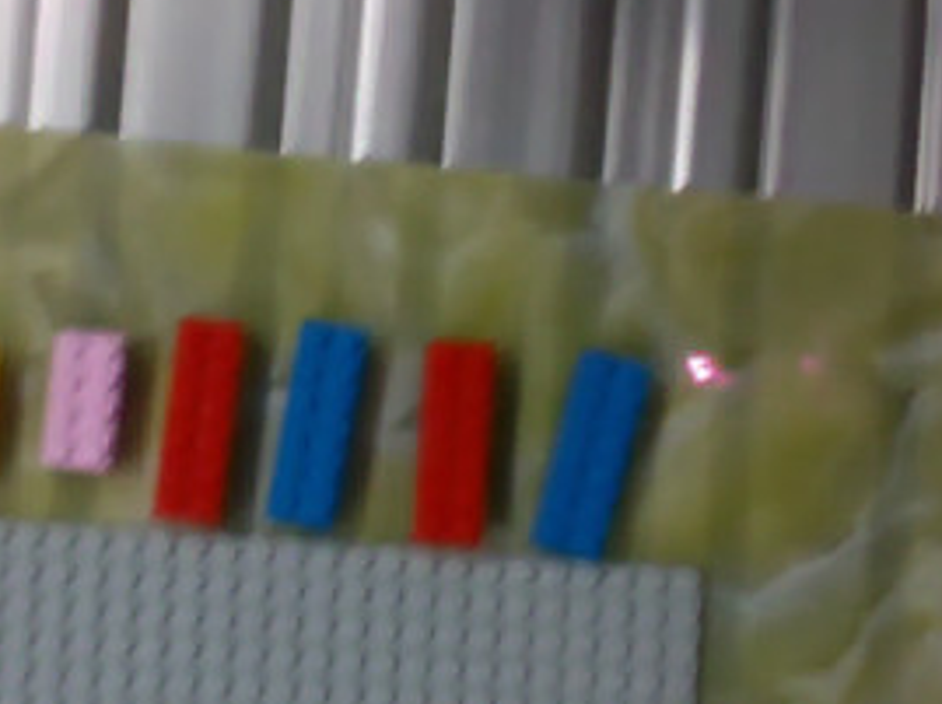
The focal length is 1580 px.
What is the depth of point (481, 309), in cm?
38.4
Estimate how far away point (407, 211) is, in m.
0.385
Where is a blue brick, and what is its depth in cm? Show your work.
Position in the image: (330, 344)
Endpoints: (300, 523), (337, 327)
Apparent size = sqrt((337 - 300)**2 + (523 - 327)**2) = 199 px
Actual size ~ 4.7 cm
Depth = focal length * actual size / apparent size = 1580 * 4.7 / 199 = 37.3 cm
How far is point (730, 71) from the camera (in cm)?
39.0
